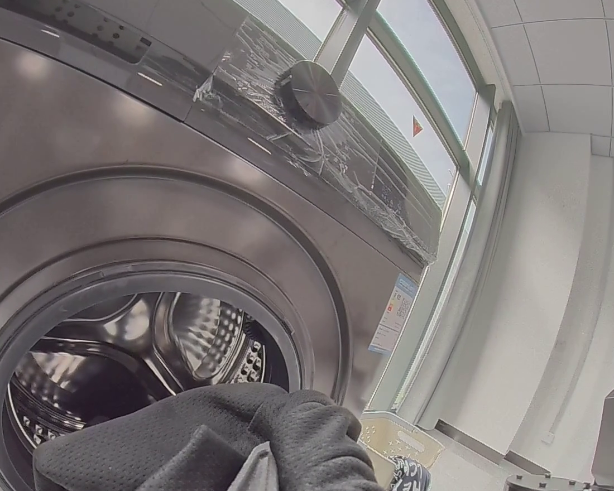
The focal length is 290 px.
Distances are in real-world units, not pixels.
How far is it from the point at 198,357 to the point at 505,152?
2668mm

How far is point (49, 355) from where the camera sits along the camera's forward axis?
0.354 metres

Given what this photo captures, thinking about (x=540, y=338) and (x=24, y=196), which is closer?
(x=24, y=196)

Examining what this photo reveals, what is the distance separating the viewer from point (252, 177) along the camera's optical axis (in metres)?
0.234

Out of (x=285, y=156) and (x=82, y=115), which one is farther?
(x=285, y=156)

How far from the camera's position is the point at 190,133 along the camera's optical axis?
0.196m

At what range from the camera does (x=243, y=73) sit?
20.8cm

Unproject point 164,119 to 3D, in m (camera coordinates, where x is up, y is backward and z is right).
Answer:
(0.091, -0.184, -0.097)

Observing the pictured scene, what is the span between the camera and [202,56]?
0.184 metres

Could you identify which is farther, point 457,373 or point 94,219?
point 457,373

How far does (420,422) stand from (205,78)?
242.4 centimetres

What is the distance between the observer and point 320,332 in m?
0.317

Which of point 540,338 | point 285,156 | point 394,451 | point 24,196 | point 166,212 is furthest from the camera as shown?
point 540,338

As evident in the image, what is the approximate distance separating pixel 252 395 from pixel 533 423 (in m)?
2.762

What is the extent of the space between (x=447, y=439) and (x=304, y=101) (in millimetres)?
2553

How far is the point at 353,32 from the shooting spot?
1.151 m

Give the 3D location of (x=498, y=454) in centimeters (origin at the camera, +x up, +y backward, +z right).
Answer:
(-152.1, -164.3, 152.3)

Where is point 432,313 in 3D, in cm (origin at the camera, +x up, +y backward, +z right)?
(-47.2, -198.7, 91.5)

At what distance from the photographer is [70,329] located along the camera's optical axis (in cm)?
37.1

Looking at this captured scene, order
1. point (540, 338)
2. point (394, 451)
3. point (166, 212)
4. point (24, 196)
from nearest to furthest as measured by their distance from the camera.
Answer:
point (24, 196) → point (166, 212) → point (394, 451) → point (540, 338)

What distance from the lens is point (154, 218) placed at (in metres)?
0.197

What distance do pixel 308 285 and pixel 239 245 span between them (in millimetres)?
89

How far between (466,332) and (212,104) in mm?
2430
